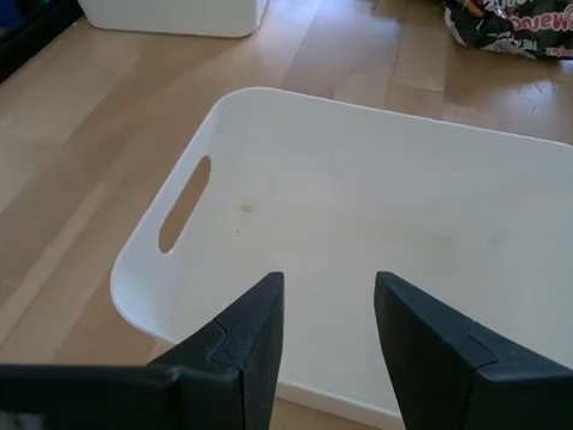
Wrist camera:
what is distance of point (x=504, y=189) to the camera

The depth is 20.9 centimetres.

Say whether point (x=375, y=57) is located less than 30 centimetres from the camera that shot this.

no

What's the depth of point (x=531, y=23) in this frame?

Around 35.0 centimetres.

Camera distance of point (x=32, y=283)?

Looks like 23.0 centimetres.

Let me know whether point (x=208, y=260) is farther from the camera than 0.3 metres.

no

